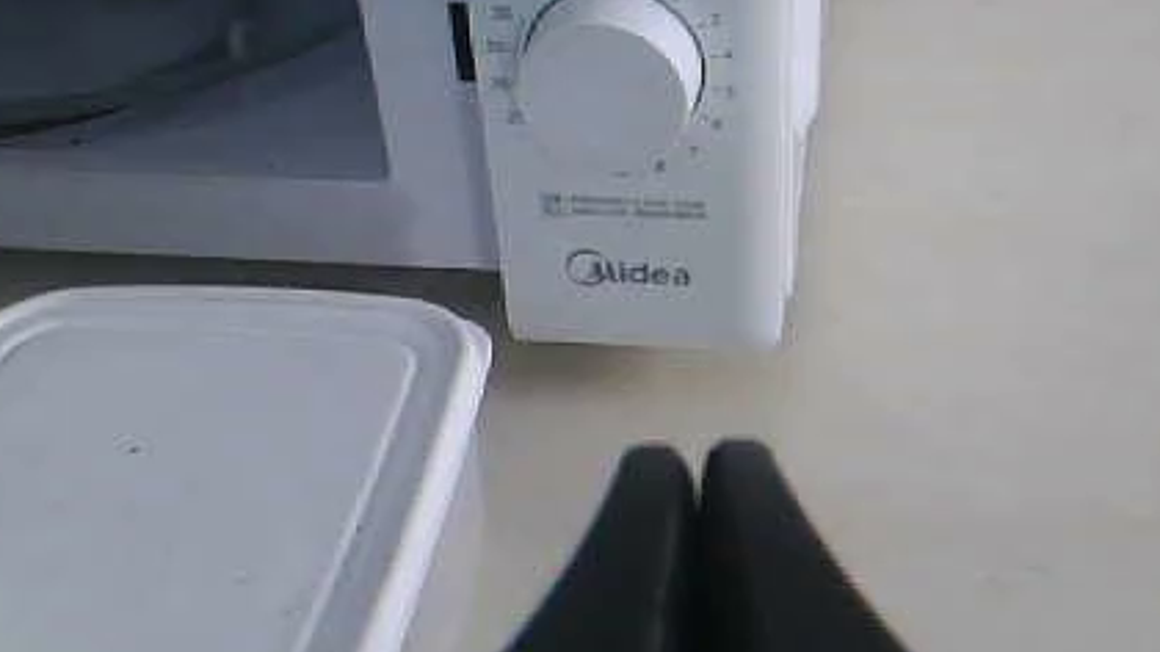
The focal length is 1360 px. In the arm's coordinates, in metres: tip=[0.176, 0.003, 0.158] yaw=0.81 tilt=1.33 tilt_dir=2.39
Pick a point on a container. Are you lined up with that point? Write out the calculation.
Container: pixel (120, 540)
Going straight down, the gripper lands: below the picture
Gap right in the picture ~ -0.129 m
Gap up in the picture ~ 0.117 m
Picture right, in the arm's axes = (cos(yaw), sin(yaw)) = (cos(0.81), sin(0.81)) = (0.689, 0.724)
Picture up, in the arm's axes = (-sin(yaw), cos(yaw)) = (-0.724, 0.689)
Move = gap right * picture right + gap up * picture up = -0.129 * (0.689, 0.724) + 0.117 * (-0.724, 0.689) = (-0.174, -0.013) m
Target = tip + move = (0.176, 0.003) + (-0.174, -0.013) = (0.002, -0.010) m
Distance to move = sqrt((-0.174)**2 + (-0.013)**2) = 0.174 m
Lined up (within 0.02 m)? 0.174 >= 0.02, so no
